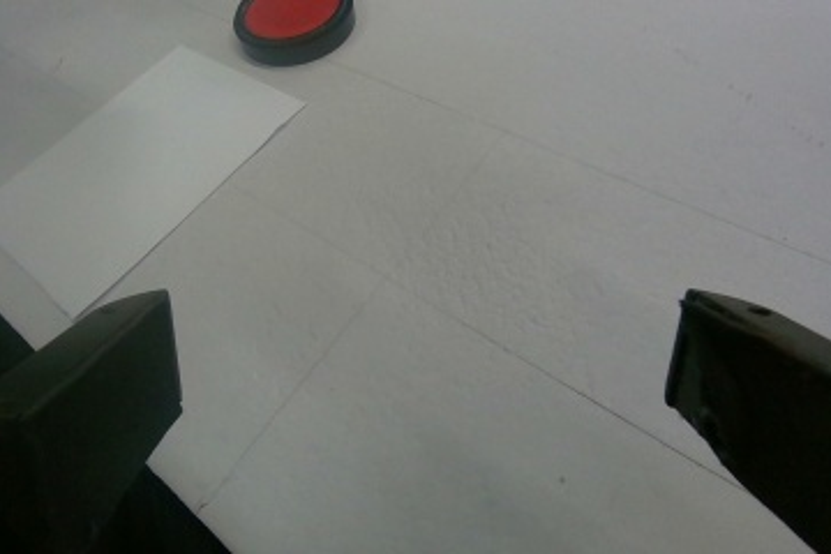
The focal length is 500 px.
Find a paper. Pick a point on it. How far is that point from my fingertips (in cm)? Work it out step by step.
Where the fingertips would meet: pixel (415, 305), depth ~ 11.2 cm
Paper: pixel (86, 211), depth ~ 24.3 cm
Ahead = object depth - fingertip depth = 24.3 - 11.2 = 13.1 cm
Right of the fingertips ~ -15.0 cm
Down from the fingertips ~ -3.8 cm
Total distance = sqrt(ahead**2 + right**2 + down**2) = sqrt(13.1**2 + (-15.0)**2 + (-3.8)**2) = 20.3 cm
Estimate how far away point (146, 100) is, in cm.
27.8
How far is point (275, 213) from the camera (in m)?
0.23
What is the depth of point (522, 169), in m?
0.22
